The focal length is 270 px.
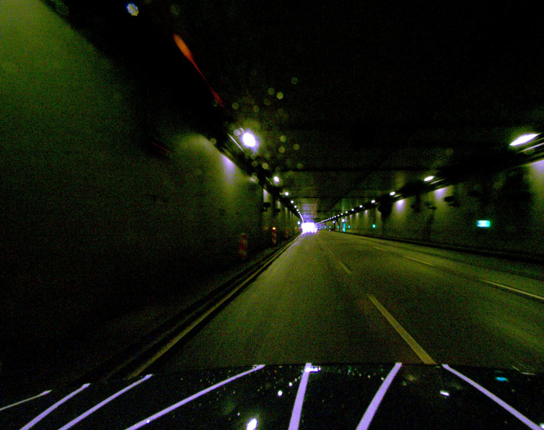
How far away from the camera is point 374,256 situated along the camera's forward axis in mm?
12894

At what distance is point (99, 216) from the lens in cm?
449

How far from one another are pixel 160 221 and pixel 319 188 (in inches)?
784

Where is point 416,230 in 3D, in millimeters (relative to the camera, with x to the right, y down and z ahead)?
(12722, 1360, 21880)

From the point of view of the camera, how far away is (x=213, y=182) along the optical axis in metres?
9.21

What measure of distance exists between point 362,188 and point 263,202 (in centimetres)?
1123

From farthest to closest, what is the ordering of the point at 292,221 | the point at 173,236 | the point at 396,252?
1. the point at 292,221
2. the point at 396,252
3. the point at 173,236

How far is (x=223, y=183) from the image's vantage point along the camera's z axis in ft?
33.2

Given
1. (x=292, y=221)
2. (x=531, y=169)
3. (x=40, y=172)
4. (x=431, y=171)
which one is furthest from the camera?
(x=292, y=221)

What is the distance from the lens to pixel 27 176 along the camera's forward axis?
11.4ft

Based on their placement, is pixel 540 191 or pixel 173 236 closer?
pixel 173 236

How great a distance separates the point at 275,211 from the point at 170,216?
1745 cm

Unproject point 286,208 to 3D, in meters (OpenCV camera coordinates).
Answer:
(1.92, -0.83, 33.98)

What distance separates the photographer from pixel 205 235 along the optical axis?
842 centimetres

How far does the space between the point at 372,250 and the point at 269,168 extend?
7.99 metres

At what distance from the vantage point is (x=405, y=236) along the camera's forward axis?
80.9ft

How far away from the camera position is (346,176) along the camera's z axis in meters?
18.2

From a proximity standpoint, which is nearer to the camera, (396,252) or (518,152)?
(518,152)

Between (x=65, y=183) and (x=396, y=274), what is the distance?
8230mm

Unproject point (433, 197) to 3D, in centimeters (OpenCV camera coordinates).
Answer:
(1220, -135, 1873)

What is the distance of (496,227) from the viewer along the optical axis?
11877 millimetres

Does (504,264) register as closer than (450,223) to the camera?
Yes

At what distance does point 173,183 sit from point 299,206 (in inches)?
1570
